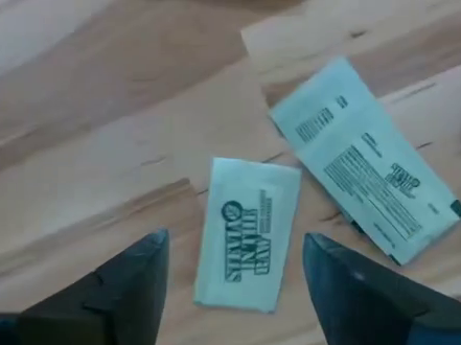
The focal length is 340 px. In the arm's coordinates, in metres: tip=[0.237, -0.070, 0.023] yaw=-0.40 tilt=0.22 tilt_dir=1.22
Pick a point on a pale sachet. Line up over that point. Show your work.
Pale sachet: at (253, 192)
Going straight down, the gripper lands at: (236, 228)
Gap right in the picture ≈ 0.007 m
Gap up in the picture ≈ 0.015 m
Picture right, in the arm's axes = (cos(yaw), sin(yaw)) = (cos(-0.40), sin(-0.40)) = (0.921, -0.389)
Picture up, in the arm's axes = (-sin(yaw), cos(yaw)) = (0.389, 0.921)
Move = gap right × picture right + gap up × picture up = 0.007 × (0.921, -0.389) + 0.015 × (0.389, 0.921) = (0.012, 0.011) m
New position = tip + move = (0.237, -0.070) + (0.012, 0.011) = (0.249, -0.059) m
Distance to move = √(0.012² + 0.011²) = 0.016 m
Lined up before moving (within 0.02 m)? 0.016 < 0.02, so yes
